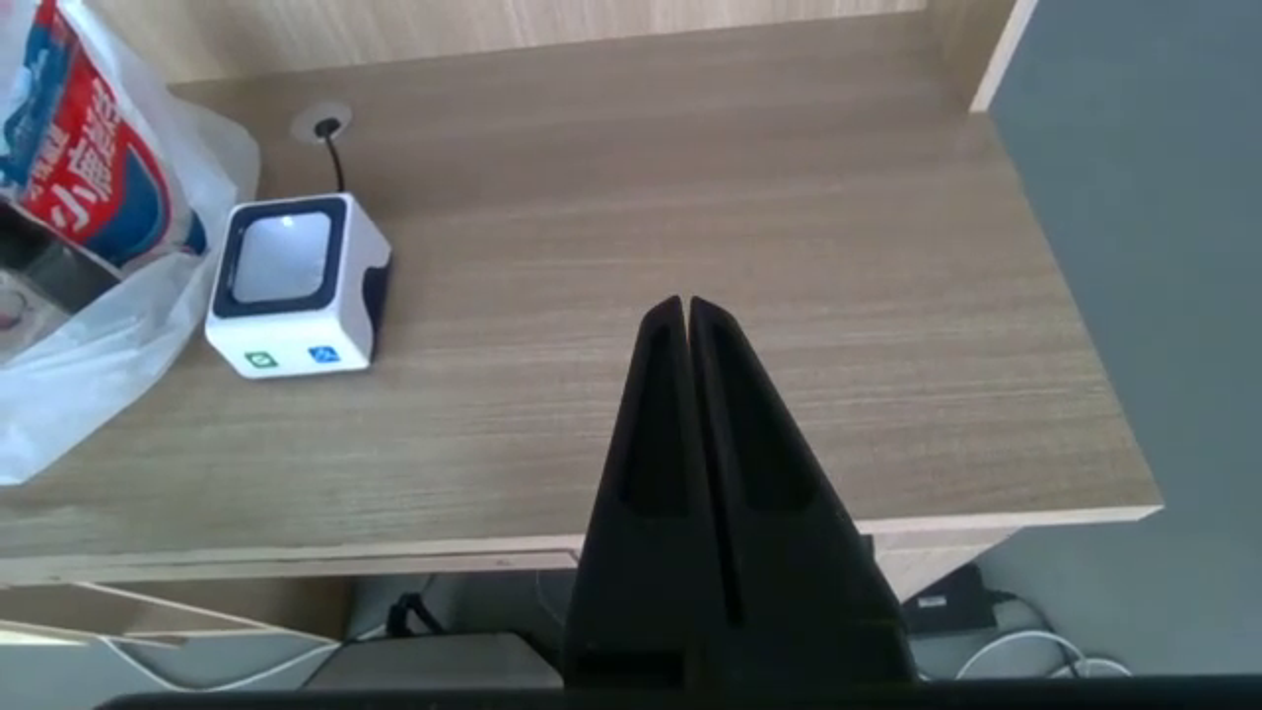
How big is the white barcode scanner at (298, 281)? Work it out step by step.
Actual size ≈ 12.2 cm
Endpoints: (298, 200), (298, 373)
Size in pixels = 373 − 200 = 173 px
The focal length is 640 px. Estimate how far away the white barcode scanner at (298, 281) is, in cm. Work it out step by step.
Depth = focal length × actual size ÷ size in pixels = 640 × 12.2 ÷ 173 = 45.1 cm
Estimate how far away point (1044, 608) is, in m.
1.035
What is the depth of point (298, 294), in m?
0.422
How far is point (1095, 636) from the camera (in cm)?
101.1
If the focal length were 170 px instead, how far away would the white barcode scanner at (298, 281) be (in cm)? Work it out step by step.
Depth = focal length × actual size ÷ size in pixels = 170 × 12.2 ÷ 173 = 12.0 cm
